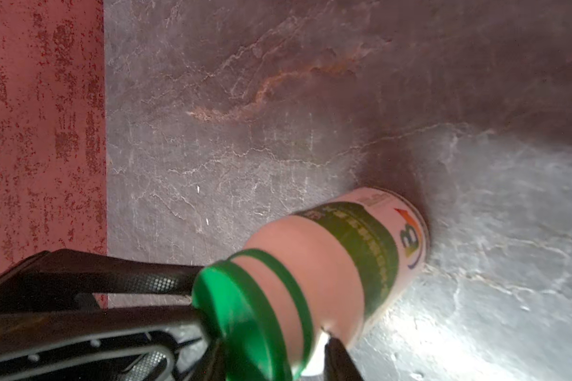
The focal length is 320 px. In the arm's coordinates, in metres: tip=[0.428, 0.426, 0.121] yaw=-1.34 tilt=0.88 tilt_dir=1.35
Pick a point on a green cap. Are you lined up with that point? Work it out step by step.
Green cap: pixel (227, 297)
Where the gripper would land if lowered straight down: (267, 360)
Gap right in the image ≈ -0.009 m
Gap up in the image ≈ 0.018 m
Image right, in the arm's axes = (cos(yaw), sin(yaw)) = (cos(-1.34), sin(-1.34)) = (0.229, -0.973)
Image up, in the arm's axes = (-sin(yaw), cos(yaw)) = (0.973, 0.229)
Move = gap right * image right + gap up * image up = -0.009 * (0.229, -0.973) + 0.018 * (0.973, 0.229) = (0.015, 0.013) m
Goal = tip + move = (0.428, 0.426) + (0.015, 0.013) = (0.443, 0.439) m
Distance to move = sqrt(0.015^2 + 0.013^2) = 0.01985 m
Lined up (within 0.02 m)? 0.01985 < 0.02, so yes
